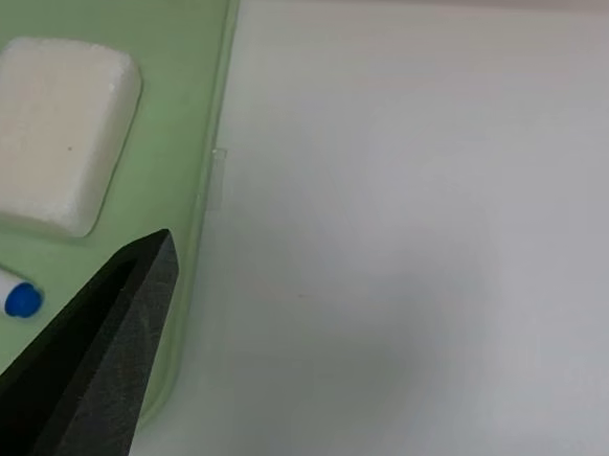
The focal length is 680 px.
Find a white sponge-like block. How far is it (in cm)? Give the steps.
Position in the image: (45, 138)
Opposite edges: (15, 218), (78, 42)
Size in pixels = √((78 - 15)² + (218 - 42)²) = 187 px
Actual size ≈ 8.4 cm
Depth = focal length · actual size / size in pixels = 680 · 8.4 / 187 = 30.5 cm
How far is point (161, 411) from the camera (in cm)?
28.5
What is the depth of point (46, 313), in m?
0.297
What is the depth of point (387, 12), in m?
0.337
